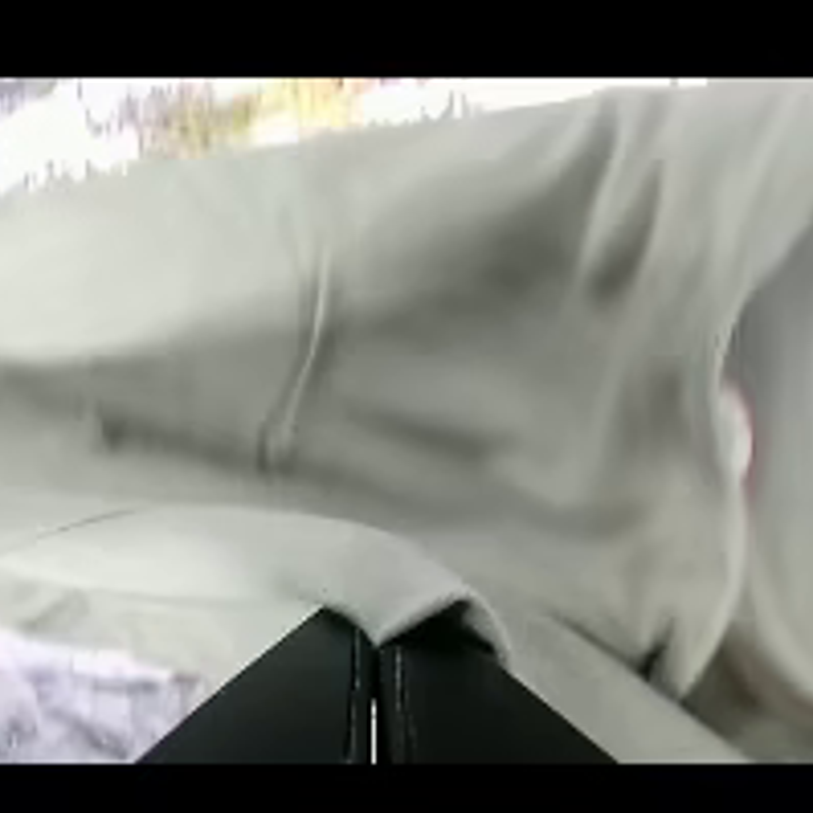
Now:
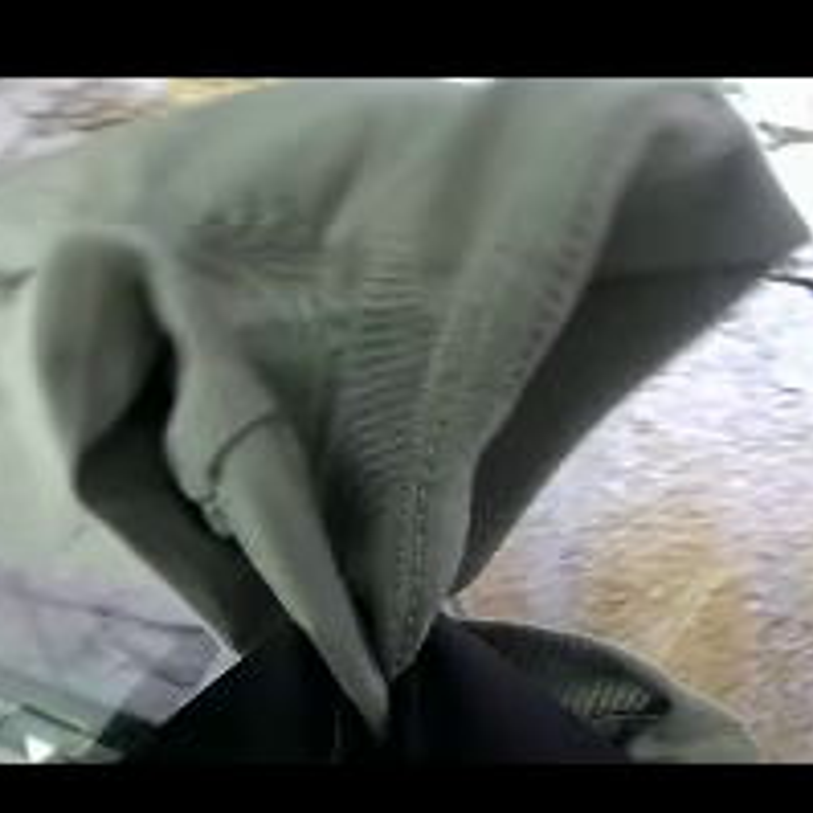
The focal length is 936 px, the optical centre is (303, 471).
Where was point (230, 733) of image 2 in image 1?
on the gripper
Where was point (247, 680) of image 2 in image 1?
on the gripper
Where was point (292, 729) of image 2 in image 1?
on the gripper
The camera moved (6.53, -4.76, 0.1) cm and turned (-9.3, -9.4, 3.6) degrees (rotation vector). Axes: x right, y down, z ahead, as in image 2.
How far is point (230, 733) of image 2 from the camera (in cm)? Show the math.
In image 1: it moves with the camera, so can't triangulate
Depth ~ 10.6 cm
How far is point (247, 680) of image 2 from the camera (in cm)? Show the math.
In image 1: it moves with the camera, so can't triangulate
Depth ~ 12.0 cm
